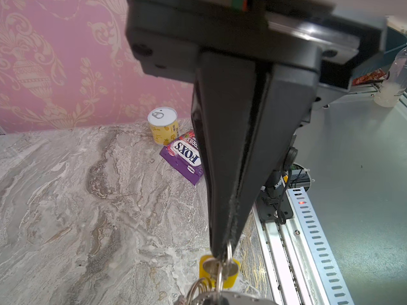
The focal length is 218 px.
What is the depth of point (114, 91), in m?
0.63
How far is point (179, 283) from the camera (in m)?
0.38
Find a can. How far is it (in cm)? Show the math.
Position in the image: (163, 125)
Edge pixels: (151, 129), (177, 122)
Size in pixels = √((177 - 151)² + (129 - 122)²) = 27 px
True size ≈ 6.7 cm
Distance = focal length × true size / size in pixels = 218 × 6.7 / 27 = 54.1 cm
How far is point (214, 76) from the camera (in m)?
0.08
